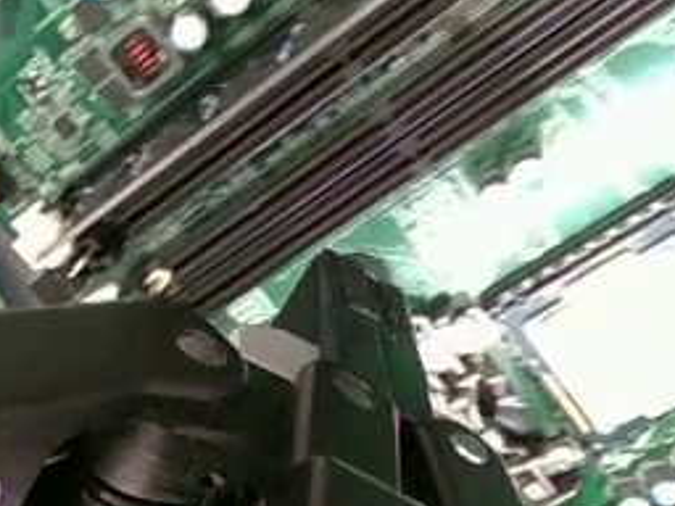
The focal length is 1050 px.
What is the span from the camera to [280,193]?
0.19 metres

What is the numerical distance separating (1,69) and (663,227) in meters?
0.12

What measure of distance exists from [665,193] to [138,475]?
12.2 cm

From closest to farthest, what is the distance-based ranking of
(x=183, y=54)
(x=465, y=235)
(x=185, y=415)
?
(x=185, y=415) < (x=183, y=54) < (x=465, y=235)

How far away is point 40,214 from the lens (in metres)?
0.20

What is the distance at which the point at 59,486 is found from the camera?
0.354 ft

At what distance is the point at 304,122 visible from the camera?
0.623 ft

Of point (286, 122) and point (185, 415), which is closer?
point (185, 415)

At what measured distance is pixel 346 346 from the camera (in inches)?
5.39

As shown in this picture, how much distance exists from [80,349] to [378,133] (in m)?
0.10

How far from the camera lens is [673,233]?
0.639ft

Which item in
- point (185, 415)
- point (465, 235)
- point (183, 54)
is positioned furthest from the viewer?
point (465, 235)

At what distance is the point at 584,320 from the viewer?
20.1 centimetres

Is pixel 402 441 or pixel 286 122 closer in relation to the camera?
pixel 402 441

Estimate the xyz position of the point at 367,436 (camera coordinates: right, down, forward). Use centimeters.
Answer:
(0.3, 2.0, 11.3)

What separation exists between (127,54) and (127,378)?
3.63 inches

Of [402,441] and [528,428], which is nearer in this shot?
[402,441]

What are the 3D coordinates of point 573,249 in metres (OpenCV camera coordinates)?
(0.044, 0.000, 0.199)

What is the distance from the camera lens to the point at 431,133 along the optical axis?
0.19 m

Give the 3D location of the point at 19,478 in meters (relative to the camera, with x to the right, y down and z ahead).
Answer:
(-0.030, 0.021, 0.096)

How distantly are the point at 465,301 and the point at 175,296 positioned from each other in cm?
5.6

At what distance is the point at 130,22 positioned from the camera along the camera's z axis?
17.9cm

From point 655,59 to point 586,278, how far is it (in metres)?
0.04
